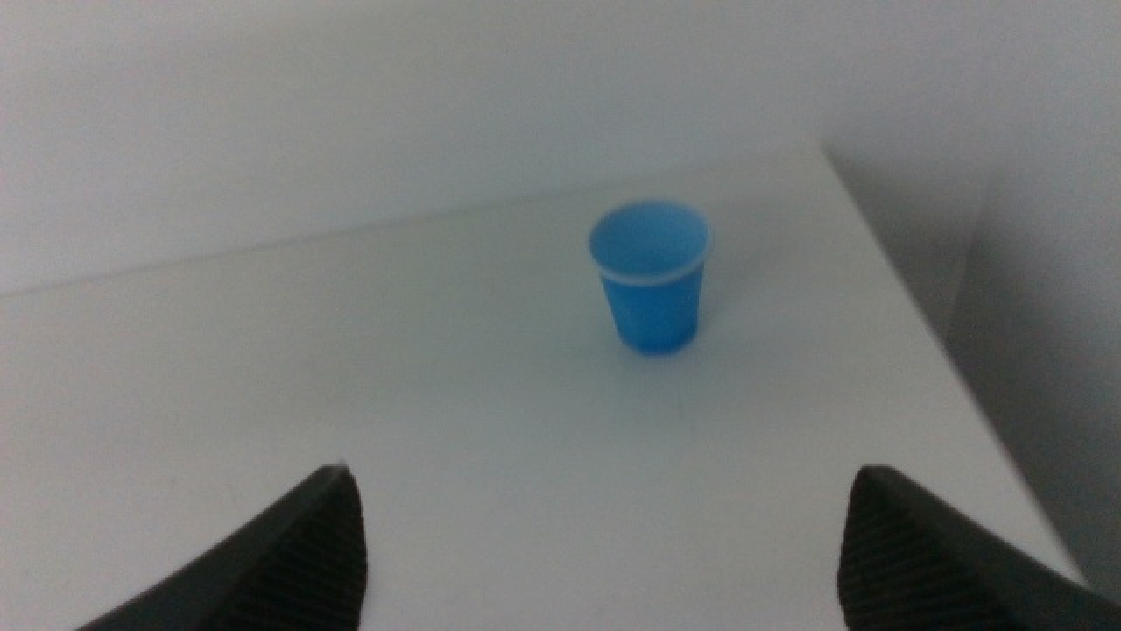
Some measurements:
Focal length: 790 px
How wide is the cup seen at (652,237) where the fingers would close on it in millimetres? No need to be exact. Tell me briefly. -> About 54 mm, judging by the image.
What would a ruler say the cup seen at (652,237) is, lengthwise in millimetres? No need to be exact. Tell me briefly. -> Probably 91 mm.
